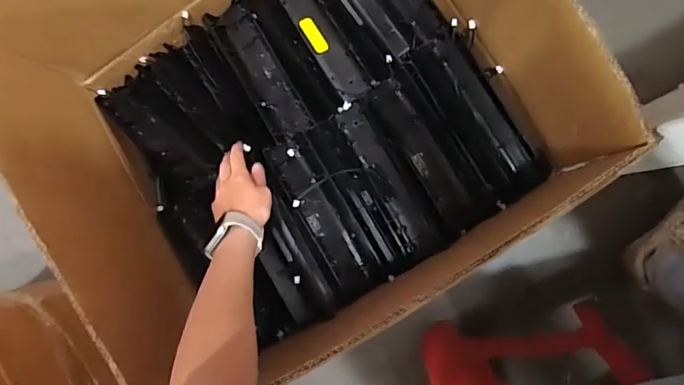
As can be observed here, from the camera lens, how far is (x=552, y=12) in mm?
454

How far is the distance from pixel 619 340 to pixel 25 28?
105.6cm

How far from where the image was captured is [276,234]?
2.200 feet

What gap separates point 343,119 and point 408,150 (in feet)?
0.35

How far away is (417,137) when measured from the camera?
2.283 ft

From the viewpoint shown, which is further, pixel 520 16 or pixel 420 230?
pixel 420 230

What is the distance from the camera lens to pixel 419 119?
0.70 meters

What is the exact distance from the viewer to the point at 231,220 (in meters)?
0.53

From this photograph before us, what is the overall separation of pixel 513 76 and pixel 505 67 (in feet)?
0.06

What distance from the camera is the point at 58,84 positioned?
0.69 meters

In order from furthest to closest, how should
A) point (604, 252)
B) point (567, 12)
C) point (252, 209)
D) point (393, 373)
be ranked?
point (393, 373)
point (604, 252)
point (252, 209)
point (567, 12)

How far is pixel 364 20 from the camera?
0.75m

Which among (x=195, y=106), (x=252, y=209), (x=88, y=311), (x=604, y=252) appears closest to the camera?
(x=88, y=311)

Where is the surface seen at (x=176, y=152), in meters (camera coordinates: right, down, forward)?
(-0.257, -0.063, 0.731)

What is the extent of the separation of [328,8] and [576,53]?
1.514 ft

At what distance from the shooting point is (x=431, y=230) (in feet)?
2.26

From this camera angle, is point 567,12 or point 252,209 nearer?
point 567,12

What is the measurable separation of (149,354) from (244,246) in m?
0.15

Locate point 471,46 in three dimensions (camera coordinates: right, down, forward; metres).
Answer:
(0.193, -0.216, 0.688)

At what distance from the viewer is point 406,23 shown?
0.78 m

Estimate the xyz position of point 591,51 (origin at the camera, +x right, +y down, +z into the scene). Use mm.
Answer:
(232, -132, 429)

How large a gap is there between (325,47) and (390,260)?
35.5cm

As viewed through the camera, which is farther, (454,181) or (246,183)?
(454,181)
